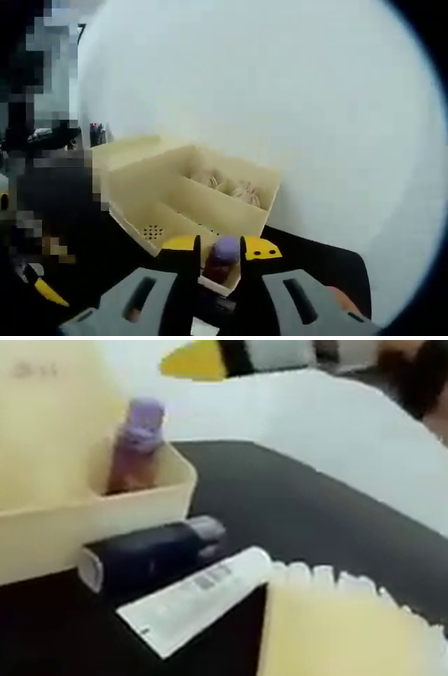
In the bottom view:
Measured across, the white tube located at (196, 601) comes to 0.03 metres.
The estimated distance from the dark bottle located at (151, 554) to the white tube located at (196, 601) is 0.04 metres.
